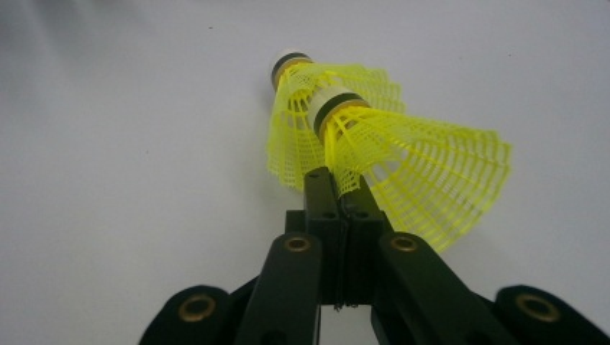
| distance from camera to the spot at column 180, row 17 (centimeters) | 21.5 |
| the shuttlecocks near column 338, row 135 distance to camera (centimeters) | 12.1 |
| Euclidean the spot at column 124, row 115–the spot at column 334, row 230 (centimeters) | 15.0 |
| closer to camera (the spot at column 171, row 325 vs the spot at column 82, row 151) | spot at column 171, row 325 |
